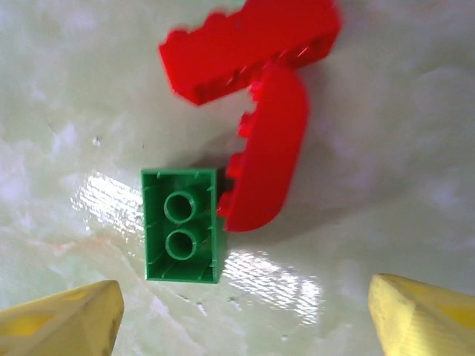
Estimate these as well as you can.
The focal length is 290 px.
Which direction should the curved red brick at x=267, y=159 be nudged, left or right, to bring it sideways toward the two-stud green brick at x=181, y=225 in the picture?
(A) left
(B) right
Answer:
(A)
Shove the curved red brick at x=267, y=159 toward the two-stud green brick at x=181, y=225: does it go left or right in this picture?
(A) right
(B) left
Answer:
(B)
